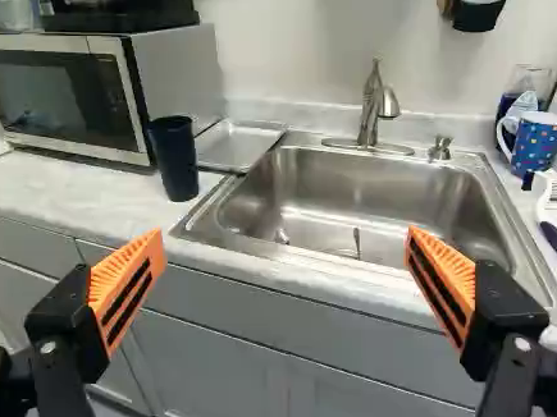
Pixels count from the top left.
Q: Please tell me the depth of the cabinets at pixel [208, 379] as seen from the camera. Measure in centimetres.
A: 69.8cm.
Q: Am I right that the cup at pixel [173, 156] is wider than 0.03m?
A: Yep.
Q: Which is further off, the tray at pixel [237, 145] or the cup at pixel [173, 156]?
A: The tray.
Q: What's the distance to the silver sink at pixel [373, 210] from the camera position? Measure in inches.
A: 34.3in.
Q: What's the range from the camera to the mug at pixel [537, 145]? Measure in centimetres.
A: 66.8cm.
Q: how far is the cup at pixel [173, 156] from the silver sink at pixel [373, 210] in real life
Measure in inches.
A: 22.1in.
